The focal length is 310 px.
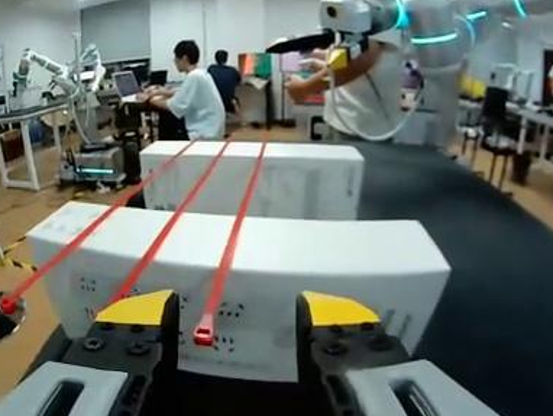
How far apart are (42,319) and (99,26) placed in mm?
5387

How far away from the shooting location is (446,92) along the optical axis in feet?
7.63

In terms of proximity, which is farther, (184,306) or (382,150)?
(382,150)

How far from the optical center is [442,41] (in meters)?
0.47

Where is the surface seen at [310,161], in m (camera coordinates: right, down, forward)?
(0.040, -0.054, 0.358)

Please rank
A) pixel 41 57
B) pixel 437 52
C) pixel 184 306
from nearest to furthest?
pixel 184 306
pixel 437 52
pixel 41 57

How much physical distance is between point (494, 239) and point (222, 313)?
0.41 meters

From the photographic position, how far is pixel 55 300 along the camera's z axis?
18.6 cm

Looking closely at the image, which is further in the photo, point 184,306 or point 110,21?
point 110,21

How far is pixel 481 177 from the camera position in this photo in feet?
2.01

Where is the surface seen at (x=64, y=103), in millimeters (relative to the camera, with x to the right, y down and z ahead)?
(-2130, -995, 2421)

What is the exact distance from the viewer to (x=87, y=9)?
401.4 centimetres

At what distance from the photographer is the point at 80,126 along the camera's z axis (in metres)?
2.34

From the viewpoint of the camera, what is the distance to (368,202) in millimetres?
507

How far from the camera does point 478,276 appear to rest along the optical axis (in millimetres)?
313

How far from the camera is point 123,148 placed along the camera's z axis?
2429 mm

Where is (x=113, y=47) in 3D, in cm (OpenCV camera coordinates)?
(-290.8, -284.1, 439.4)

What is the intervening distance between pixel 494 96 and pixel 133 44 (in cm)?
539.5

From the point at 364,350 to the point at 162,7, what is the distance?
5617 millimetres

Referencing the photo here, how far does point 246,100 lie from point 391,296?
4.81 metres

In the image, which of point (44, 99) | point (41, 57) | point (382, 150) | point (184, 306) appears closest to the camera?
point (184, 306)

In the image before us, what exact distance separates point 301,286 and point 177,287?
71 millimetres

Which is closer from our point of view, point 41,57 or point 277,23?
point 41,57
